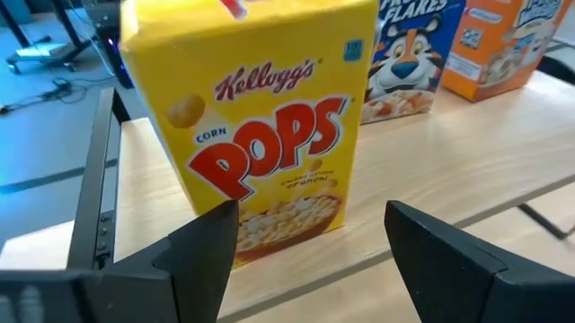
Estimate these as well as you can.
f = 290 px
How far does the TCP still need to travel forward to reach the level of the orange box at x=508, y=28?
A: 14 cm
B: 24 cm
Answer: A
how far is the orange box at x=508, y=28 off the gripper centerline, left or right?
A: 15 cm left
B: 15 cm right
Answer: B
In your own frame, how far and which ways do you need to move to touch the yellow cereal box at x=248, y=70?
A: 2 cm right, 5 cm up and 1 cm back
B: 2 cm right, 5 cm down and 1 cm back
C: 2 cm left, 5 cm up and 1 cm back
D: 2 cm left, 5 cm down and 1 cm back
Answer: C
